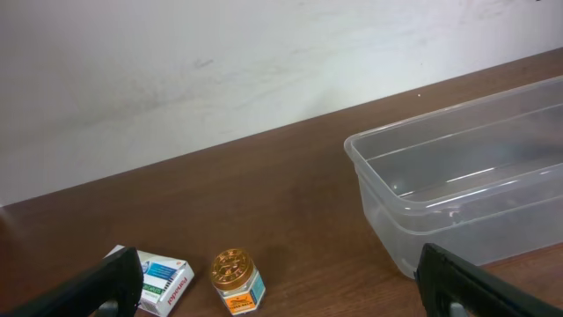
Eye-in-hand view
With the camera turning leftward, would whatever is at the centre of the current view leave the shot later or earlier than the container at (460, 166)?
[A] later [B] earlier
[A]

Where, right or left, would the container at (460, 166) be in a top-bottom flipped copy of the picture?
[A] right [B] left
[A]

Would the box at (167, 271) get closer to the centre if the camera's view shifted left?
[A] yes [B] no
[A]

